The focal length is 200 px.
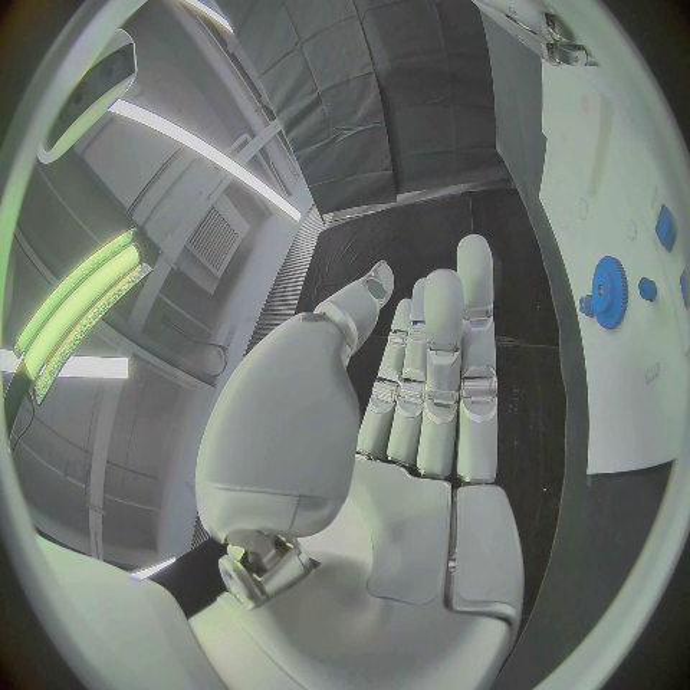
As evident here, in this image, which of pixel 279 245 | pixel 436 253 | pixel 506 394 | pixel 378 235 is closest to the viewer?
pixel 506 394

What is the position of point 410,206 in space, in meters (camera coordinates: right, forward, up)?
(0.445, 1.222, 0.807)

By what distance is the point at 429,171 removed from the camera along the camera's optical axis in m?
1.099

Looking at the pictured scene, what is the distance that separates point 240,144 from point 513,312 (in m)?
2.934

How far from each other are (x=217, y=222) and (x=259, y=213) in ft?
1.688

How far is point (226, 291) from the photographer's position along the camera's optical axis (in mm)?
1649

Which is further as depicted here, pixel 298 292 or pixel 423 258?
pixel 298 292

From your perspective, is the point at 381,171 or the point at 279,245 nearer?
the point at 381,171

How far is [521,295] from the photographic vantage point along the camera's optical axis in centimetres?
69.7

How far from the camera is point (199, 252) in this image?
4.645 feet

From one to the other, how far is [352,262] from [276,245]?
1203mm

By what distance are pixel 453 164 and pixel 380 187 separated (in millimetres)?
547

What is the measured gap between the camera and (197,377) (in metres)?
1.479

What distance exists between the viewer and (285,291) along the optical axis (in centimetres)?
139.0

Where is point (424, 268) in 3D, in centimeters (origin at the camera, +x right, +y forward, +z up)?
(40.5, 95.5, 33.4)

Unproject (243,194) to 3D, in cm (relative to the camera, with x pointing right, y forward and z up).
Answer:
(-115.3, 171.9, 133.9)

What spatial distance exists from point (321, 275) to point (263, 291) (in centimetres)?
80.8

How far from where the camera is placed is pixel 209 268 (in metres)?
1.510

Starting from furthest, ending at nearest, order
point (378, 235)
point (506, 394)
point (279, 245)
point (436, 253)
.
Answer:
point (279, 245)
point (378, 235)
point (436, 253)
point (506, 394)

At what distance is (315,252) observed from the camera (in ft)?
4.716

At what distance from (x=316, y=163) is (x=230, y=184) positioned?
44.79 inches

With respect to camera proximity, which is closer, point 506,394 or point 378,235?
point 506,394

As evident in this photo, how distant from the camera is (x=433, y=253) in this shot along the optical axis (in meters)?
0.970
